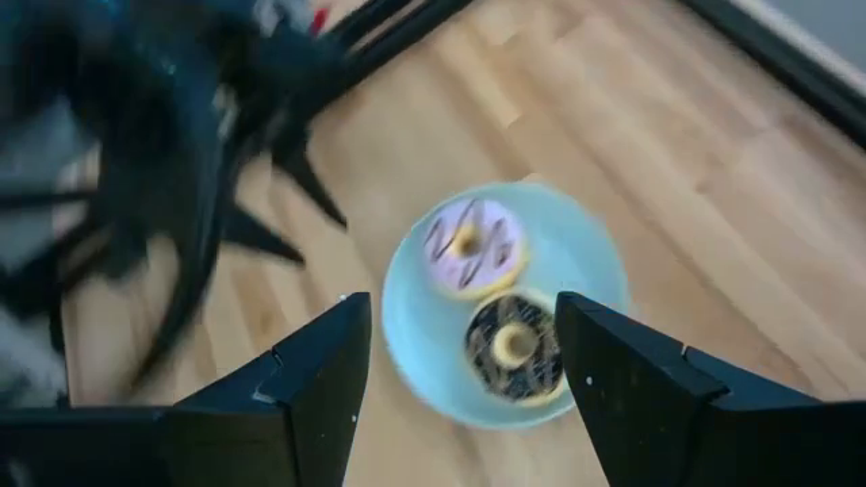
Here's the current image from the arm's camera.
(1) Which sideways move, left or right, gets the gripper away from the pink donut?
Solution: left
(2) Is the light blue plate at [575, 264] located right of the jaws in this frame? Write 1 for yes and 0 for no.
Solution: 1
